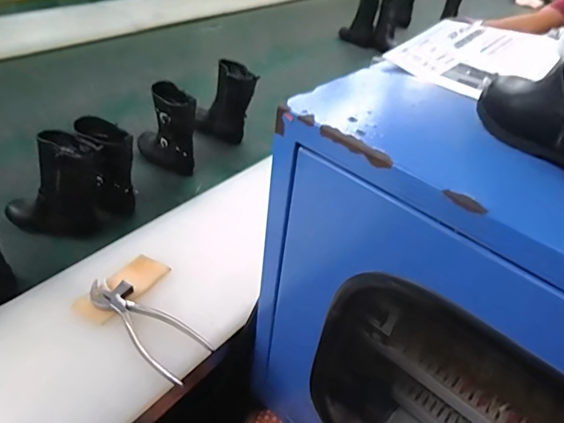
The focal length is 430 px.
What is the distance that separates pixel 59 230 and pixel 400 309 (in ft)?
1.869

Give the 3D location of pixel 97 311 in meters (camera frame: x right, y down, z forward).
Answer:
(-0.252, 0.136, 0.588)

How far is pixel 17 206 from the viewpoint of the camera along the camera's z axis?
0.734m

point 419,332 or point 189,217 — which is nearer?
point 419,332

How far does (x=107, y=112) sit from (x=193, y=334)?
30.70 inches

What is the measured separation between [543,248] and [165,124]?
0.707 m

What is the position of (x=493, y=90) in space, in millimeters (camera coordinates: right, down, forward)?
(184, -105, 373)

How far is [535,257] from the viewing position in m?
0.278

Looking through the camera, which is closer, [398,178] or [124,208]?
[398,178]

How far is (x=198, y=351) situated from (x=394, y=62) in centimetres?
42.9

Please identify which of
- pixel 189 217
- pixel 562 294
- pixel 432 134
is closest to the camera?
pixel 562 294

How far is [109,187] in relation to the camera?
743 millimetres

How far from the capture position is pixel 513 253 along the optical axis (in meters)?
0.286

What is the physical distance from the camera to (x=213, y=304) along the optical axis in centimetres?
62.9

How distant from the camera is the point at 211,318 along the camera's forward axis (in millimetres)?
613

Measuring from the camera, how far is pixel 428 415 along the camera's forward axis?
0.632 metres

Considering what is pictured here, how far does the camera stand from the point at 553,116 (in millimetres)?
320

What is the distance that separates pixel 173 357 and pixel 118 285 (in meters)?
0.128

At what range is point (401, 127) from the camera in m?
0.367

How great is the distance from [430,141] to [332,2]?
6.152 feet

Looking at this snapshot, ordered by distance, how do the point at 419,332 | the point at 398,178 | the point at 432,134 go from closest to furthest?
the point at 398,178, the point at 432,134, the point at 419,332

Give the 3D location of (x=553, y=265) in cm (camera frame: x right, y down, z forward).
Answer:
(17.2, 3.4, 27.1)

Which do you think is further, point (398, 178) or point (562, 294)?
point (398, 178)
